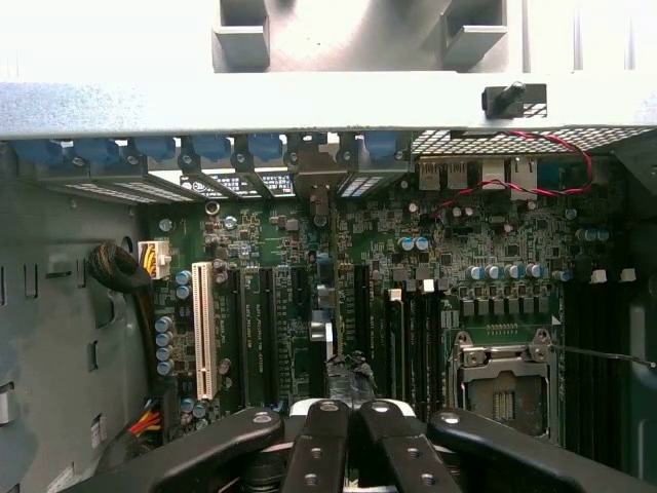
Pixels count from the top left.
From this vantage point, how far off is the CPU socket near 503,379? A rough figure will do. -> approx. 27 cm
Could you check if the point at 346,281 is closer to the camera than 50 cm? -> yep
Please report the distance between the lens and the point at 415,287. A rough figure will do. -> approx. 25 cm
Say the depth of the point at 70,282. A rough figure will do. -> approx. 19 cm
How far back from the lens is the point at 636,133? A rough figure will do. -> approx. 20 cm
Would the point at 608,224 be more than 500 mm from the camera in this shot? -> nope
